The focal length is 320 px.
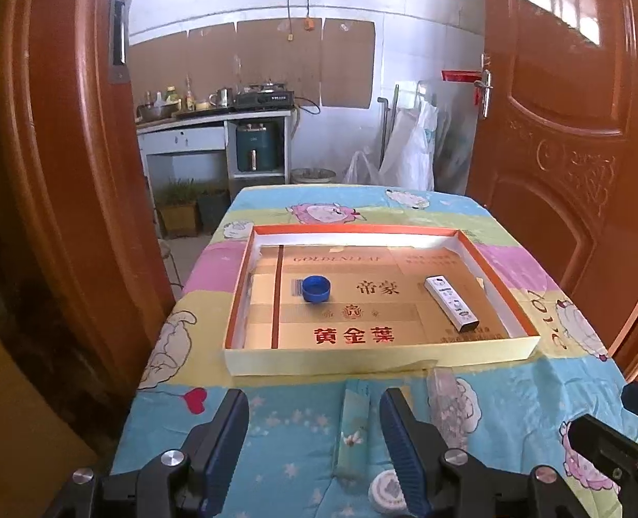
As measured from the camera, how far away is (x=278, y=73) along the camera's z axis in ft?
6.112

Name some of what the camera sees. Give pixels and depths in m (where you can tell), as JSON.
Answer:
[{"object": "shallow cardboard tray", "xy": [370, 353], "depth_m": 0.243}, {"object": "slim white box", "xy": [450, 301], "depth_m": 0.321}, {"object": "green tube", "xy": [354, 438], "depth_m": 0.195}, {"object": "clear packet", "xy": [445, 407]}, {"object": "kitchen counter", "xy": [215, 117], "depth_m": 1.508}, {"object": "white cap", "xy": [386, 490], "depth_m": 0.159}]

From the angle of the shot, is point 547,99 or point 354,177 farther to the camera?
point 354,177

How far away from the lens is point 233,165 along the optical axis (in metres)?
1.752

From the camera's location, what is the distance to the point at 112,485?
2.18 inches

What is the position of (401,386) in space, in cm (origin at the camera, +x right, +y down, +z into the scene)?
(7.0, 10.5, 24.5)

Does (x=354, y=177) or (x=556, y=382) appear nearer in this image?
(x=556, y=382)

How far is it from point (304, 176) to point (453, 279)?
1715 mm

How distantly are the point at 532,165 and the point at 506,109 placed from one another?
234 mm

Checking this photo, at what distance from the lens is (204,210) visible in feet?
6.099

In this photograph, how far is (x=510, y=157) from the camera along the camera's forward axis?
847 mm

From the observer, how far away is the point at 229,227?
1.652ft

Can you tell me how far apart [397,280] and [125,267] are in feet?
0.950

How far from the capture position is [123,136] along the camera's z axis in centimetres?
22.3

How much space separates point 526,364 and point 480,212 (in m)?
0.450

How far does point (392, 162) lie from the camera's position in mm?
1595

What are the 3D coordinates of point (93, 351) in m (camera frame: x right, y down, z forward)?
(-0.182, 0.066, 0.201)

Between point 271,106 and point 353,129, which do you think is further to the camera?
point 353,129
